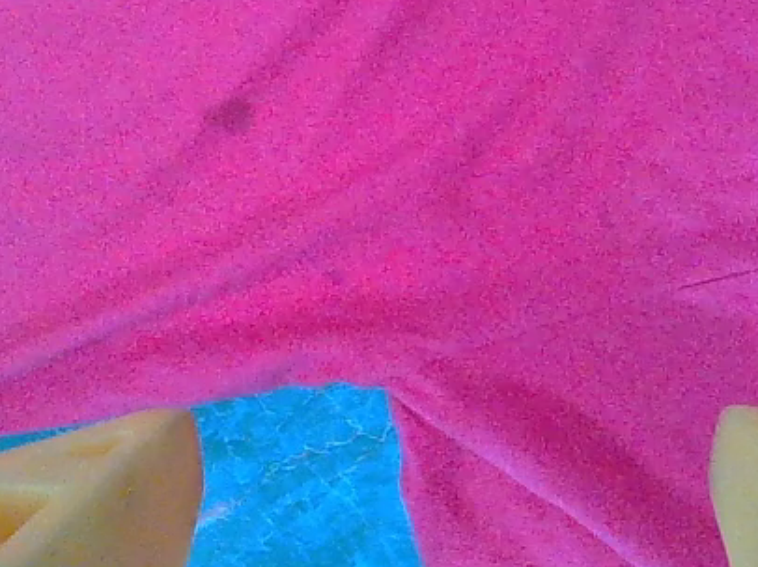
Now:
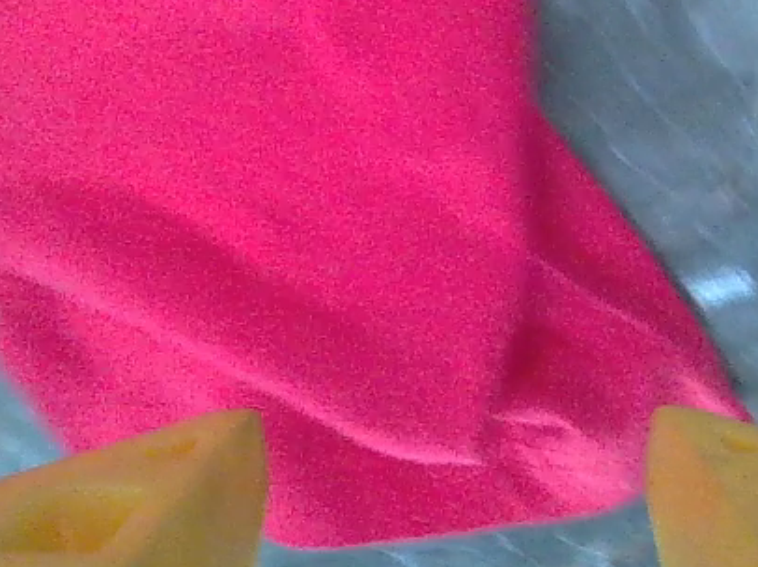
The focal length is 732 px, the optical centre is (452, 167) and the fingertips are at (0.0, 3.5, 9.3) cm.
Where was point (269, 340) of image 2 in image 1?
[650, 525]
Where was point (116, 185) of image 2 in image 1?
[558, 390]
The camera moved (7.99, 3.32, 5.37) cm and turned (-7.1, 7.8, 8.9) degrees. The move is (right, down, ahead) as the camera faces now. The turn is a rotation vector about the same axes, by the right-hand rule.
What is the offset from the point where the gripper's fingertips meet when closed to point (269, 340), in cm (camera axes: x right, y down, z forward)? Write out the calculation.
Same point in image 1: (650, 525)
Lens distortion: small
Without the rotation = (650, 525) rotated by (7.1, -7.8, -8.9) degrees = (582, 386)
Parallax in x = 582 - 269 = 313 px
Pixels from centre = 582 - 452 = 130 px
Depth = (focal length * move right - pixels from centre * move ahead) / parallax = (732 * 7.99 - 130 * 5.37) / 313 = (5848.68 - 698.1) / 313 = 5150.58 / 313 = 16.5 cm
Right of the camera = (x - centre x) * depth / focal length = (269 - 452) * 16.5 / 732 = -4.1 cm
Down from the camera = (y - centre y) * depth / focal length = (340 - 167) * 16.5 / 732 = 3.9 cm
From the fingertips = (right, down, depth) - fingertips = (-4.1, 3.9, 16.5) - (0.0, 3.5, 9.3) = (-4.1, 0.4, 7.2) cm
If I closed now, would that point be between the fingertips? no
